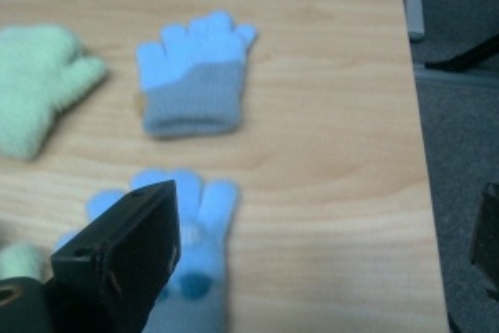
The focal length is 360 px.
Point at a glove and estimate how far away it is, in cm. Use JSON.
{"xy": [190, 65], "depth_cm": 24.9}
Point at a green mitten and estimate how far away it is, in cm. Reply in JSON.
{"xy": [30, 72], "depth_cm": 22.9}
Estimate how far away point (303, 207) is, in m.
0.197
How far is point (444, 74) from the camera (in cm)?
122.5
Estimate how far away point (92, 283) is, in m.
0.062
